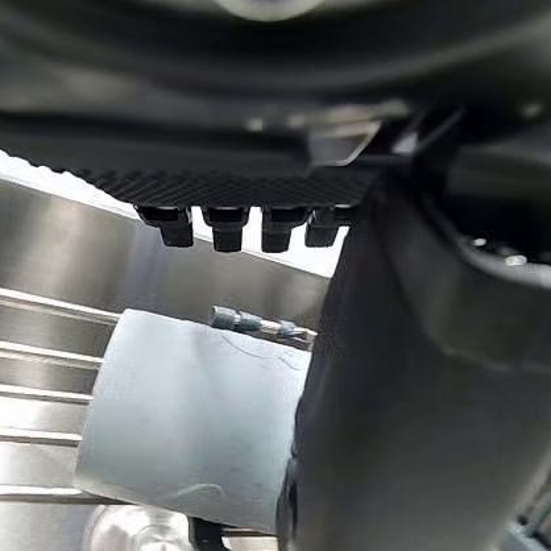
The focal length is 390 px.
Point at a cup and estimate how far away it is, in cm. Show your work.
Pixel: (195, 427)
Endpoints: (171, 509), (210, 327)
Size in the image = sqrt((210 - 171)^2 + (509 - 327)^2) = 186 px
Actual size ≈ 7.2 cm
Distance = focal length * actual size / size in the image = 390 * 7.2 / 186 = 15.1 cm
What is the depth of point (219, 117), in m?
0.050
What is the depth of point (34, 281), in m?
0.357
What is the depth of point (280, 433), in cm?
15.2
